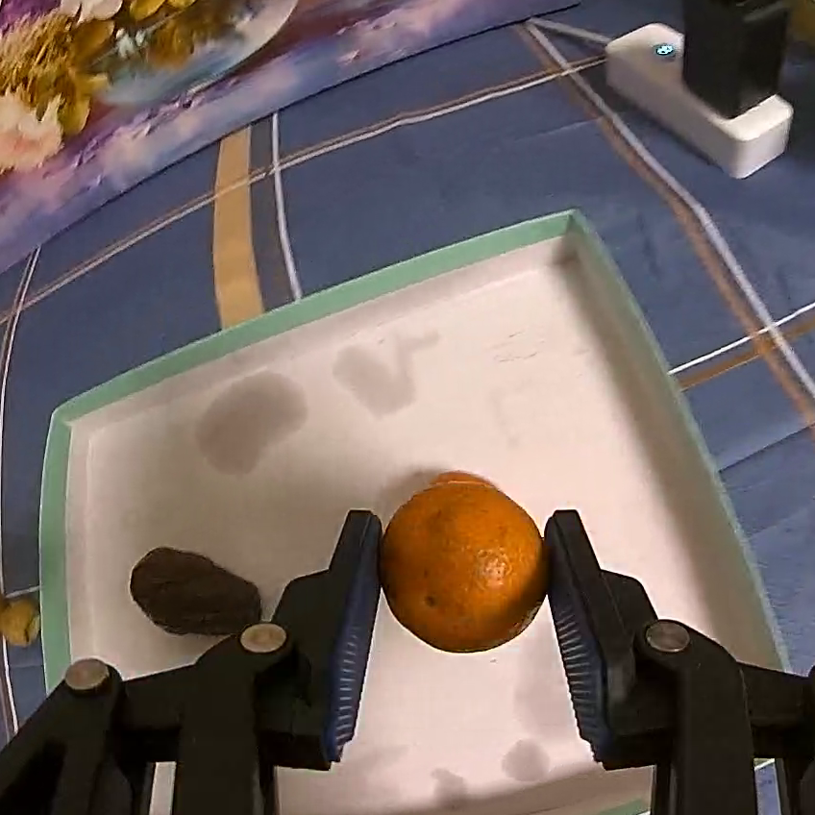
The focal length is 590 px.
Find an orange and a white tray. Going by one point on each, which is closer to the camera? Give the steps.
Orange: pixel (461, 558), depth: about 9.9 cm
White tray: pixel (505, 355), depth: about 25.6 cm
Depths: 9.9 < 25.6
Closer: orange
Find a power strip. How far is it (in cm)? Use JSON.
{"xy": [649, 56], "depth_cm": 29.7}
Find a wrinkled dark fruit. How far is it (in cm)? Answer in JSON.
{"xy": [184, 594], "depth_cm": 20.5}
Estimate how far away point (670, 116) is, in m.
0.298
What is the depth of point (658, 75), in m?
0.288
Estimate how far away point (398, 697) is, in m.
0.197
